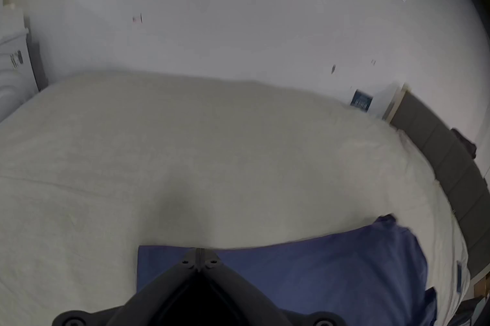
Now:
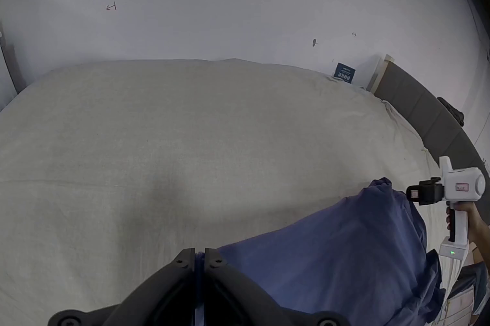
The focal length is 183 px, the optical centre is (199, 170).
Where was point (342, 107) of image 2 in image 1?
[355, 136]
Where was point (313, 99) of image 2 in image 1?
[328, 127]
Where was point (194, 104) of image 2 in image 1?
[209, 124]
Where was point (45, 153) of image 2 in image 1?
[59, 156]
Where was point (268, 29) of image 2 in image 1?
[288, 53]
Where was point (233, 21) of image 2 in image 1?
[254, 42]
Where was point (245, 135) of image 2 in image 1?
[256, 161]
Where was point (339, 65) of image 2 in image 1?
[357, 92]
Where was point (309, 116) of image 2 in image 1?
[321, 145]
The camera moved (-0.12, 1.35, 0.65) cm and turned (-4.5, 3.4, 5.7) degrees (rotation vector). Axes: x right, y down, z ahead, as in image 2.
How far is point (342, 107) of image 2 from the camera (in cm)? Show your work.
Match in image 1: (355, 136)
Lens distortion: too large to triangulate
Estimated depth ≈ 53.0 cm
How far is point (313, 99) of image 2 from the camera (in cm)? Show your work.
Match in image 1: (328, 127)
Lens distortion: too large to triangulate
Estimated depth ≈ 53.0 cm
